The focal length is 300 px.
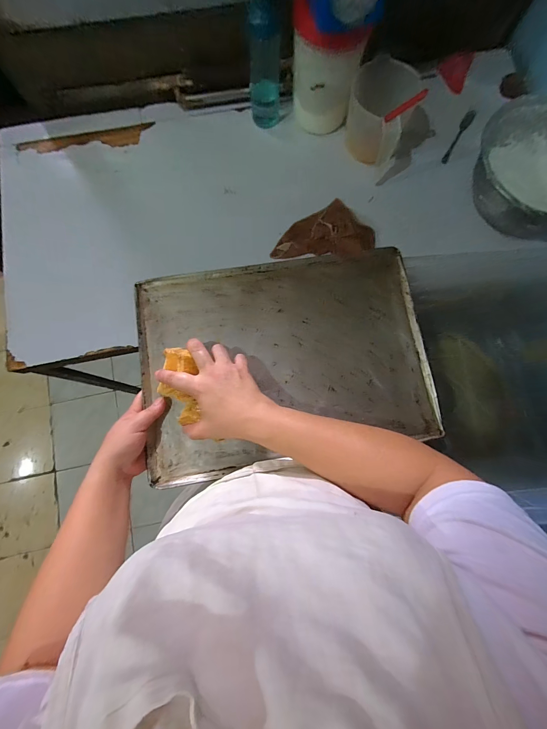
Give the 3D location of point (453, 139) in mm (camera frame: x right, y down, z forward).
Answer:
(460, -576, 777)

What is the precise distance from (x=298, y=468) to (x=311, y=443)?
0.152 ft

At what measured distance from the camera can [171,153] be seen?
2.586 feet

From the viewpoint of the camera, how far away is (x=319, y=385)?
0.489m

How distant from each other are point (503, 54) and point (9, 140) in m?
1.304

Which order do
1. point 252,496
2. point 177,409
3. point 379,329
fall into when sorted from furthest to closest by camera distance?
point 379,329 → point 177,409 → point 252,496

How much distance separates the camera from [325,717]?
0.471 feet

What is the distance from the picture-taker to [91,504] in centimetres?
37.6

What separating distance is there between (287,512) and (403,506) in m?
0.150

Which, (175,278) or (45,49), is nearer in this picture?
(175,278)

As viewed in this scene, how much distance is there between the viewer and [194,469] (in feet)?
1.485

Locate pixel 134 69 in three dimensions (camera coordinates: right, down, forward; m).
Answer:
(-0.350, -0.742, 0.763)

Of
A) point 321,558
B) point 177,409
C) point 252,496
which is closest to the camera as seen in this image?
point 321,558

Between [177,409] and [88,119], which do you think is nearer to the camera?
[177,409]

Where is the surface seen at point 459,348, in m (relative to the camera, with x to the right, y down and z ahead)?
(0.554, -0.046, 0.903)

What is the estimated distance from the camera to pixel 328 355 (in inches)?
19.56

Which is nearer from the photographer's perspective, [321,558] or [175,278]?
[321,558]

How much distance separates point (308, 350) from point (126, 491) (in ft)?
1.095

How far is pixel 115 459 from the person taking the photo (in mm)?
400

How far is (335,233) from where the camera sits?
722 mm

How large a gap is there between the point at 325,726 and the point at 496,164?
998 mm

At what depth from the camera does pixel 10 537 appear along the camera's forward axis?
1.278 metres

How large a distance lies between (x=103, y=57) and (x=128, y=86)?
6.8 centimetres
